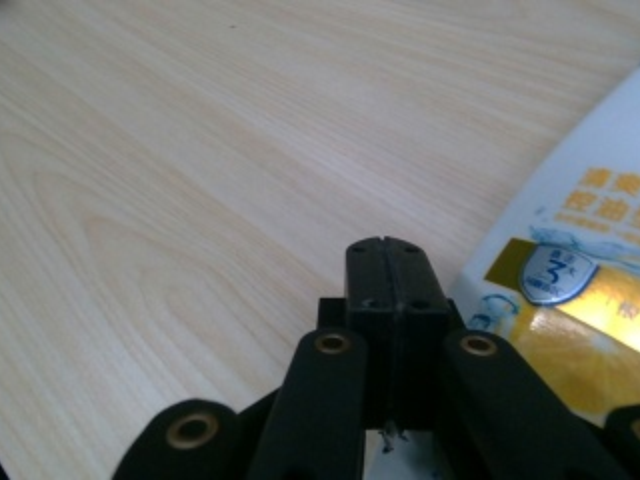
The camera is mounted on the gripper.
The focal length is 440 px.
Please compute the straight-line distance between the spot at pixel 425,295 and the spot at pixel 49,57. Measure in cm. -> Around 24.2 cm.
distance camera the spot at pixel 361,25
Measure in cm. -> Estimated at 18.4 cm.
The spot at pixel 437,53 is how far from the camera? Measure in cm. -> I'd say 16.7 cm.
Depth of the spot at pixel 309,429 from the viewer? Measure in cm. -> Approximately 5.3 cm.
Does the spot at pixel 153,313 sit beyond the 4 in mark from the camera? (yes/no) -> yes
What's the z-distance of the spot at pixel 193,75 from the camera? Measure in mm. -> 195 mm.
